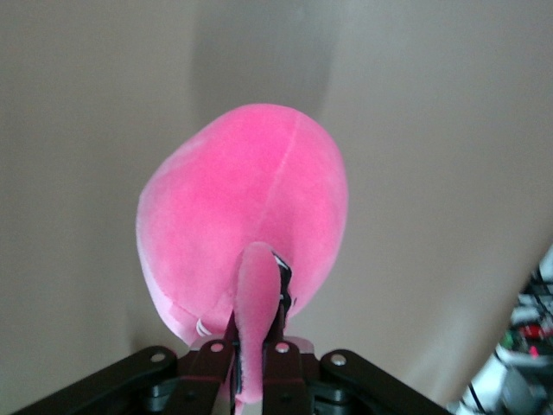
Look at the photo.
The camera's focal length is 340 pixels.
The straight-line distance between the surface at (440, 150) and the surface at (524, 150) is 10.7 centimetres.
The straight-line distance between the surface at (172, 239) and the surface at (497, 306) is 52.0 centimetres.
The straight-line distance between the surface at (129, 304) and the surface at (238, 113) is 42.3 centimetres.
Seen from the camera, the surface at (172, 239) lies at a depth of 18.0 centimetres.
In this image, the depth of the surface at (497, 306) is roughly 50.2 centimetres.
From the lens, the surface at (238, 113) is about 23.1 centimetres away.
